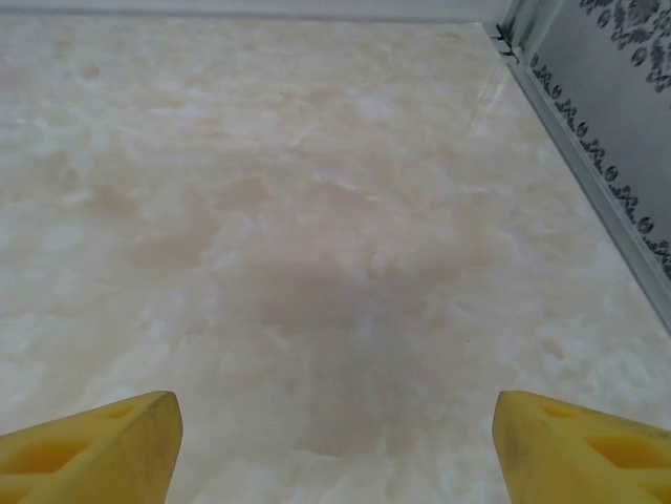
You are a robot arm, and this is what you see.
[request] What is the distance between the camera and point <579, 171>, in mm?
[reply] Its depth is about 338 millimetres.
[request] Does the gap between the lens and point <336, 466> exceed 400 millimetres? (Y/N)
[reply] N
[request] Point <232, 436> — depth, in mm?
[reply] 197 millimetres, roughly.
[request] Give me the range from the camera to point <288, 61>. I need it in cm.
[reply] Depth: 36.4 centimetres.
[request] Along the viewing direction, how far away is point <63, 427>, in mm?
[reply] Somewhere near 73 millimetres.
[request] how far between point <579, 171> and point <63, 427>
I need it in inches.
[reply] I get 14.9 inches.
